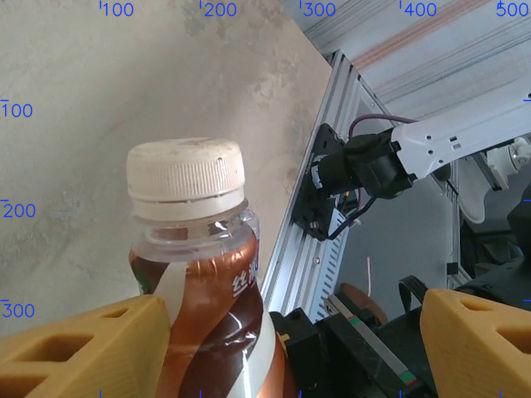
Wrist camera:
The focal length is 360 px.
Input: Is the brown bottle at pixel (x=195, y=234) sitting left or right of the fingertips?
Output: left
